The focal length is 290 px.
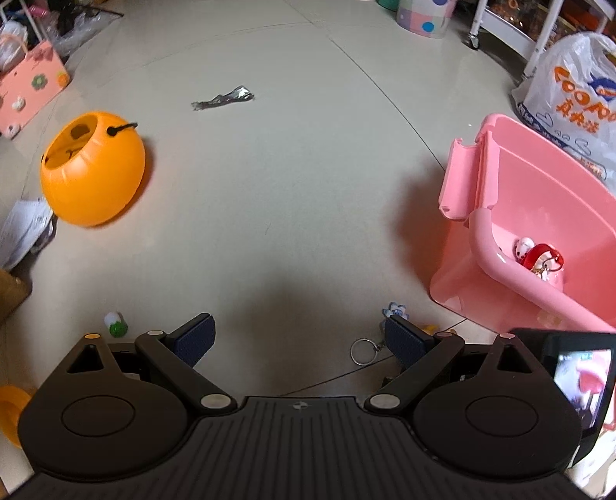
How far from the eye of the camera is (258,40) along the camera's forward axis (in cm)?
54.8

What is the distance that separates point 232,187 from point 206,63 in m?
0.376

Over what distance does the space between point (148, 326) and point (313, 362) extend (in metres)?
0.193

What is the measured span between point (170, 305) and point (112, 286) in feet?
0.314

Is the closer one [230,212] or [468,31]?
[230,212]

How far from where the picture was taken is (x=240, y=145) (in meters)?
0.398

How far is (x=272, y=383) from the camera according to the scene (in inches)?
10.70

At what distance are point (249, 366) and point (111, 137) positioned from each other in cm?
32.0

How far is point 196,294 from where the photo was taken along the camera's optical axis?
30.8 cm

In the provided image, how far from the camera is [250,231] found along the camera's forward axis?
34.1 cm

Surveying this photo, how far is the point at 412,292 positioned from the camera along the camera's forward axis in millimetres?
311

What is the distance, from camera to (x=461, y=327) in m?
0.292

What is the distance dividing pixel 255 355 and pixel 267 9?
931 millimetres

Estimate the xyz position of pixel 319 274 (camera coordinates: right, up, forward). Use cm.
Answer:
(1.3, -2.7, 31.9)

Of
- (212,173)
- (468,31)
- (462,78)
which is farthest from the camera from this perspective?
(468,31)

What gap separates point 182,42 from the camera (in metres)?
0.571

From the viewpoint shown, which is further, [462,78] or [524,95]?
[462,78]

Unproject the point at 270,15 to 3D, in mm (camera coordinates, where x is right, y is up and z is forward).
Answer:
(-102, 679, 626)

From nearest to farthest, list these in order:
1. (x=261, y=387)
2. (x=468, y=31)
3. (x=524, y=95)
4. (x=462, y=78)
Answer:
1. (x=261, y=387)
2. (x=524, y=95)
3. (x=462, y=78)
4. (x=468, y=31)

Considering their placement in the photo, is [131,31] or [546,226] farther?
[131,31]

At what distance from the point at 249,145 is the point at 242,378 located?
313mm

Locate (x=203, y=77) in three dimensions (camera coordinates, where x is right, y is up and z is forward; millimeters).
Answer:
(-209, 351, 483)

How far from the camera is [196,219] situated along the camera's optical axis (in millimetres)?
348
